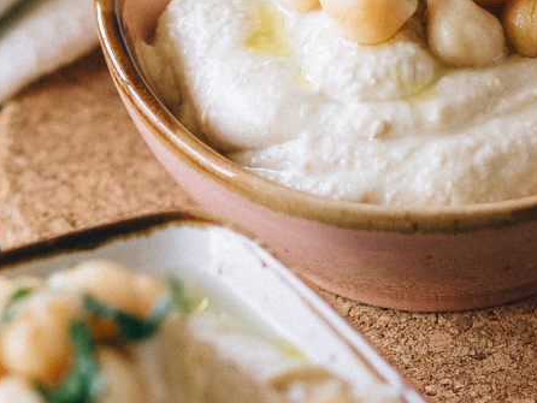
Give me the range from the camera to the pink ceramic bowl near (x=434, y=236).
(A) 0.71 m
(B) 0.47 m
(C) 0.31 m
C
